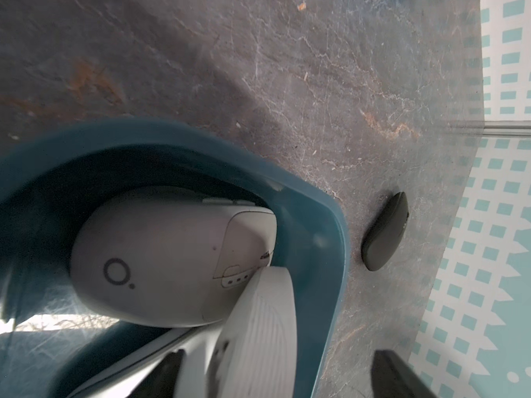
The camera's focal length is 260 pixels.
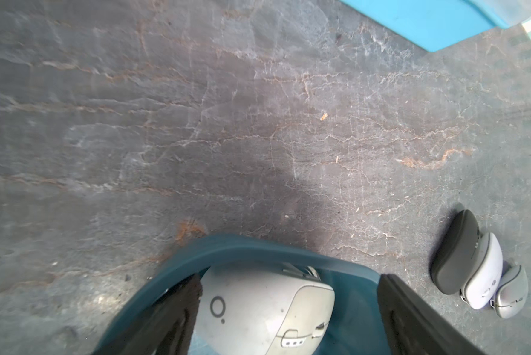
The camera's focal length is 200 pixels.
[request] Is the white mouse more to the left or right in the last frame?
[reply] right
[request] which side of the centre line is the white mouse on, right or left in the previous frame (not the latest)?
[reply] left
